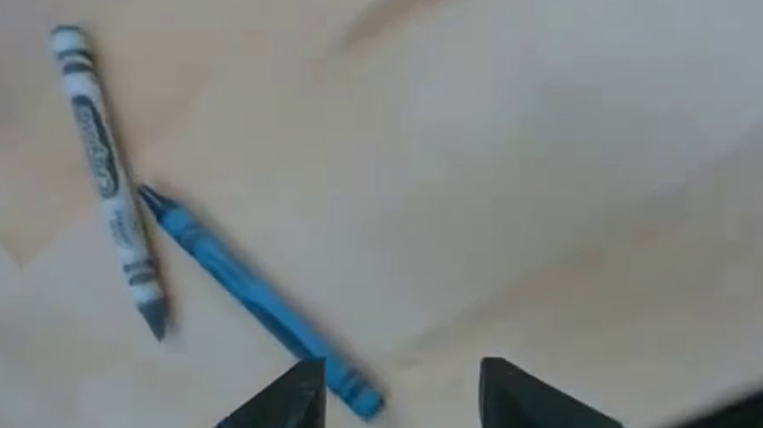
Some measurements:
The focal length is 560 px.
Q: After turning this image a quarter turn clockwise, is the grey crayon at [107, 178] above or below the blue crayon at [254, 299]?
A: Above.
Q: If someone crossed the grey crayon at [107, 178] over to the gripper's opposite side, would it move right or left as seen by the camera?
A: Right.
